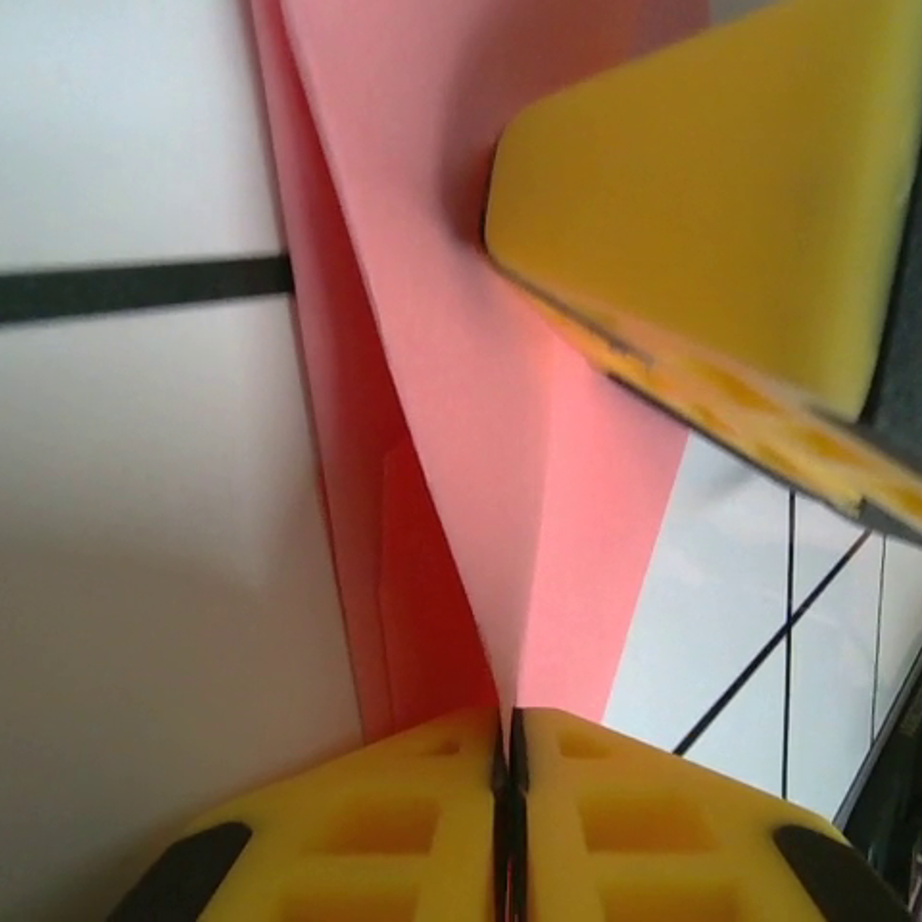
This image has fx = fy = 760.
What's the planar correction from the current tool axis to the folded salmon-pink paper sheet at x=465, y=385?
0.5 centimeters left; 4.1 centimeters up

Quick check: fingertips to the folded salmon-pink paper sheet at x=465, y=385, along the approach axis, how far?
1.5 centimeters

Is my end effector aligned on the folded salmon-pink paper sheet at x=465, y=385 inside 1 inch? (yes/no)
no

